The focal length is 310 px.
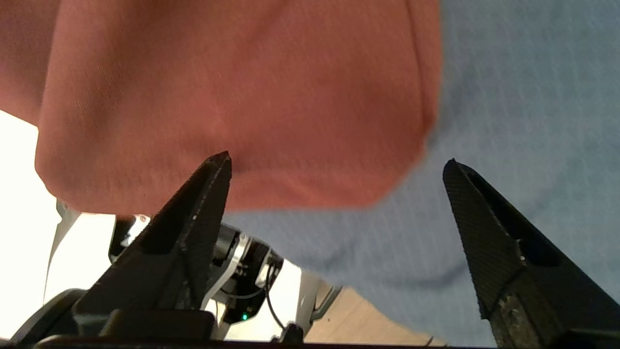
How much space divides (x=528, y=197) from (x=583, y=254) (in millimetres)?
46

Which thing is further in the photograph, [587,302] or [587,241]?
[587,241]

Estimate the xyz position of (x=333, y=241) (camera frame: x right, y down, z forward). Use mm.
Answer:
(15, 40, 187)

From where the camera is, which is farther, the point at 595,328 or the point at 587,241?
the point at 587,241

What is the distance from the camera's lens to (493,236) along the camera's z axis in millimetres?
86

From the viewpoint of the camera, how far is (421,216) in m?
0.162

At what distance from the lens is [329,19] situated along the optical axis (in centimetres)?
12.1

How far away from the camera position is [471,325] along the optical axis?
0.633 ft

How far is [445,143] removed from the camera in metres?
0.142

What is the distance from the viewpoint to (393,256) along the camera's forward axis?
7.07 inches

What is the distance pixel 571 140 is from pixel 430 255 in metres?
0.086

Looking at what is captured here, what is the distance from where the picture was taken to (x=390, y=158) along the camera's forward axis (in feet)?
0.464

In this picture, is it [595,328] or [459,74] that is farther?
[459,74]

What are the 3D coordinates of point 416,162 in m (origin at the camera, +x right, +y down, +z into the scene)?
(0.050, -0.006, 0.144)

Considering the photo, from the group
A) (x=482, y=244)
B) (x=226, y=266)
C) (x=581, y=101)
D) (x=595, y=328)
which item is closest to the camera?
(x=595, y=328)

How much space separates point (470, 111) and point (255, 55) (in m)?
0.096

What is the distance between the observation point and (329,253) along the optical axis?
0.641ft

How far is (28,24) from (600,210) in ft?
0.903

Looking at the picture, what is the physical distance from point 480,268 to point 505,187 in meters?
0.071

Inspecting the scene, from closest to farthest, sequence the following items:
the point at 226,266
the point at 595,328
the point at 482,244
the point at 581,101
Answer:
1. the point at 595,328
2. the point at 482,244
3. the point at 581,101
4. the point at 226,266

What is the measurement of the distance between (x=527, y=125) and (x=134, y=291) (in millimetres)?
156

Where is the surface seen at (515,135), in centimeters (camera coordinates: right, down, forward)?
(9.2, -1.8, 13.6)

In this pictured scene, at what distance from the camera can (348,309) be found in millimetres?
1028
